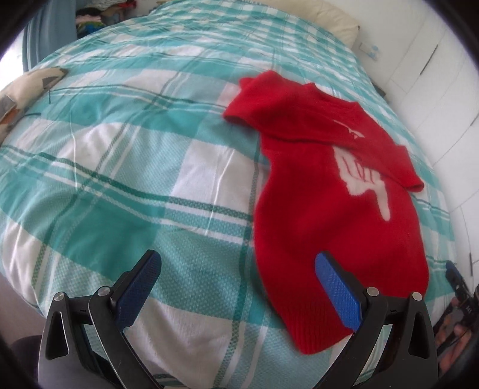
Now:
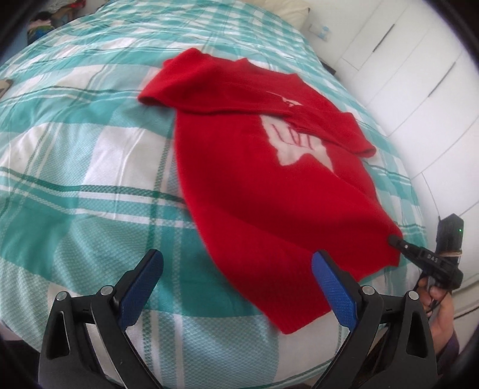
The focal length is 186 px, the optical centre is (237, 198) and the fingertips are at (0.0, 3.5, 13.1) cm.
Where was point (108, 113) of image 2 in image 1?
[193, 126]
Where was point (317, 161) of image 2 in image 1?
[377, 197]
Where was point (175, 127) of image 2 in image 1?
[261, 151]
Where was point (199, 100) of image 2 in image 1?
[281, 127]
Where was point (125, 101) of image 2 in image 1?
[207, 115]
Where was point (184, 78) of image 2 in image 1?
[268, 102]
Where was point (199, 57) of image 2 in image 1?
[278, 81]
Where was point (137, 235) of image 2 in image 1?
[230, 253]
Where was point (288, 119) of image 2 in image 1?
[354, 152]
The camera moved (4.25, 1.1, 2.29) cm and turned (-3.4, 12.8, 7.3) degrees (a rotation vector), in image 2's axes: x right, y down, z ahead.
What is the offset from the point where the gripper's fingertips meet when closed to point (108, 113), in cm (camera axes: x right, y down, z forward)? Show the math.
Match in image 1: (193, 126)
Lens distortion: too large to triangulate
Depth by eye ≈ 16.3 cm
Right of the camera ≈ -15.3 cm
Down from the camera ≈ -10.1 cm
Offset = (right, down, depth) − fingertips = (-15.3, -10.1, 16.3) − (0.0, 3.5, 13.1) = (-15.3, -13.6, 3.2) cm
Would the fingertips close on that exact spot? no
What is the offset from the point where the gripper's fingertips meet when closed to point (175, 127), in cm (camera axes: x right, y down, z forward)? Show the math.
Match in image 1: (261, 151)
Lens distortion: too large to triangulate
Depth by eye ≈ 18.8 cm
Right of the camera ≈ -6.9 cm
Down from the camera ≈ -7.9 cm
Offset = (right, down, depth) − fingertips = (-6.9, -7.9, 18.8) − (0.0, 3.5, 13.1) = (-6.9, -11.4, 5.7) cm
Would the fingertips close on that exact spot? no
